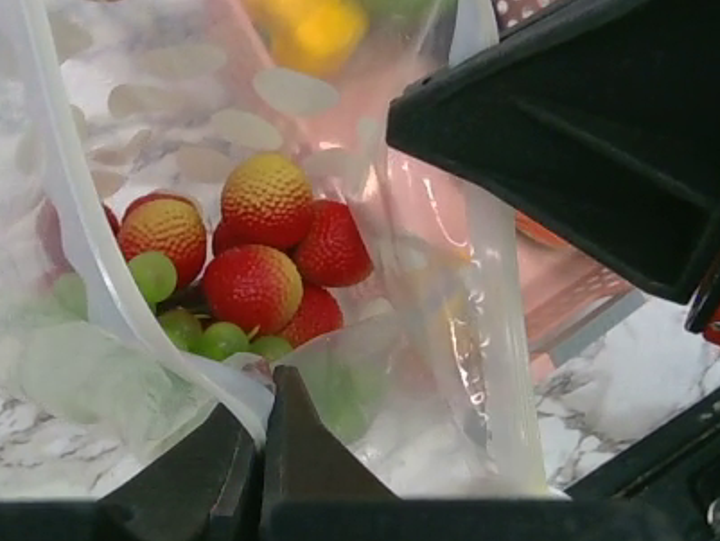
[request] What distance is the point at (492, 232) from the camera at?
[reply] 19.3 cm
[request] What distance is the point at (679, 396) from the camera at?
[reply] 53.9 cm
[request] What distance is the point at (311, 452) from the camera at?
[reply] 9.3 cm
[request] What distance is the point at (496, 372) from the camera at?
[reply] 19.9 cm
[request] What distance is the point at (672, 520) from the camera at?
[reply] 51.5 cm
